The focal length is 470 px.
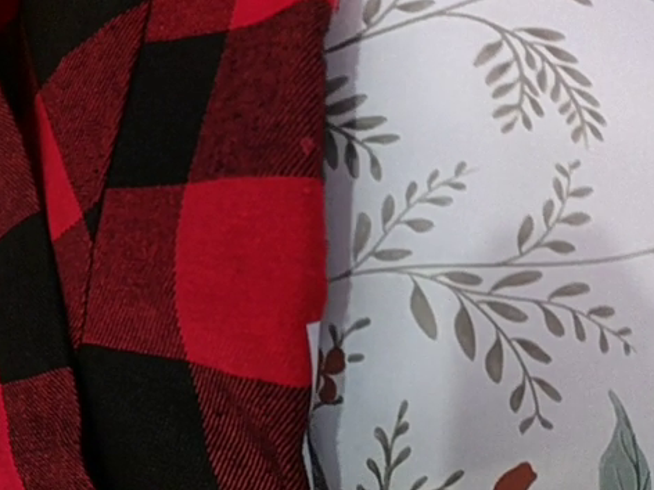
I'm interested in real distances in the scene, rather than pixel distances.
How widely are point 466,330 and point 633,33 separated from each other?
0.248 ft

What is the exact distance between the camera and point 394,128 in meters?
0.096

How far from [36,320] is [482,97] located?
118 millimetres

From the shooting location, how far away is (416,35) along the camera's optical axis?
9.6 centimetres

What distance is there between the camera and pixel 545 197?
0.086 m

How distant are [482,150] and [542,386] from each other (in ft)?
0.157

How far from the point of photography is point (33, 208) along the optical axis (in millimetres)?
107

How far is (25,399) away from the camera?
0.101 m

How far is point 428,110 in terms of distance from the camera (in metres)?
0.094

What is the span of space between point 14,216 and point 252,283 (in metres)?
0.073

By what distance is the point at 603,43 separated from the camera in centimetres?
8.5

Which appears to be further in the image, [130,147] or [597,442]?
[130,147]

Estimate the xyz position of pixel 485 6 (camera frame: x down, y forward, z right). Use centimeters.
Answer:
(-5.3, 9.3, 3.6)

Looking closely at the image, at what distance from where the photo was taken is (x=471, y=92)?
0.302 feet

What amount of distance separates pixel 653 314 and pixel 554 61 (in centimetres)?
5.5

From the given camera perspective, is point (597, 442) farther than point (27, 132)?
No

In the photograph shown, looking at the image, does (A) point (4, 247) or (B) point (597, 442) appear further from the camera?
(A) point (4, 247)

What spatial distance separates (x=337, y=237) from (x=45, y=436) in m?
0.089

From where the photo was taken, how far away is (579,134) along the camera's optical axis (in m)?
0.085

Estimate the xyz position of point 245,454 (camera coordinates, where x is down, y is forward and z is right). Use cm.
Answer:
(4.3, 9.0, -1.6)

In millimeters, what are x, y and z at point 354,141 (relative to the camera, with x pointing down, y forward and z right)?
(-22, 98, 6)
